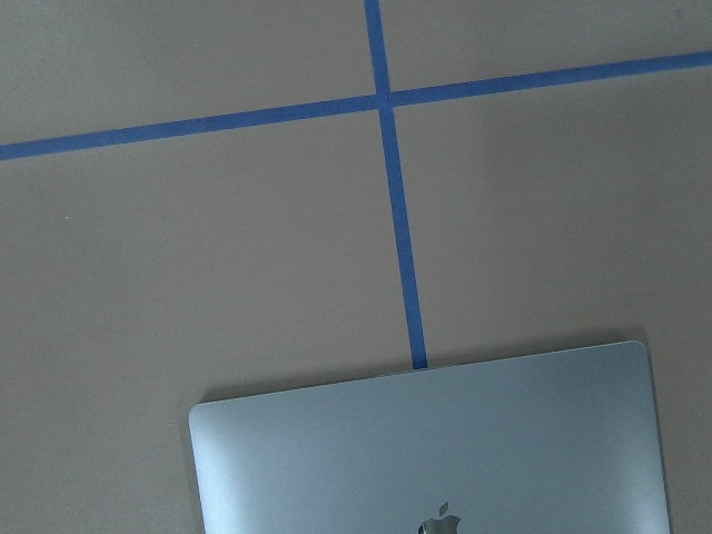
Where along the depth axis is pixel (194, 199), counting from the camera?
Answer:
35.2 centimeters
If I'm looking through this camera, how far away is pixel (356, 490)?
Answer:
35.1 centimeters
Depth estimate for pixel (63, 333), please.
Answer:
35.4 centimeters
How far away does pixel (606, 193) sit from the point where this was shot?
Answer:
35.3 centimeters
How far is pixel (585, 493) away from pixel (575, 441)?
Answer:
3.7 centimeters
